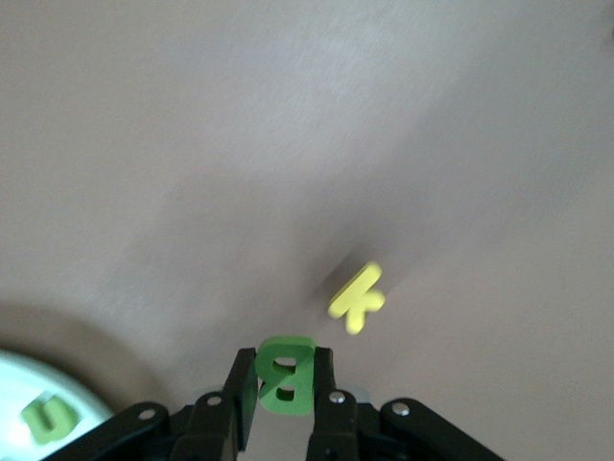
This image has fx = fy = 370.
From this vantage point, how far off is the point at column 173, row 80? 7.1 inches
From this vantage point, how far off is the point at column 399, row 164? 7.5 inches
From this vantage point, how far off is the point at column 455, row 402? 8.5 inches
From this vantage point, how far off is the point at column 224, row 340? 8.1 inches
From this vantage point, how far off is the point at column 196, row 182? 7.5 inches
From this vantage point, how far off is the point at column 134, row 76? 7.1 inches
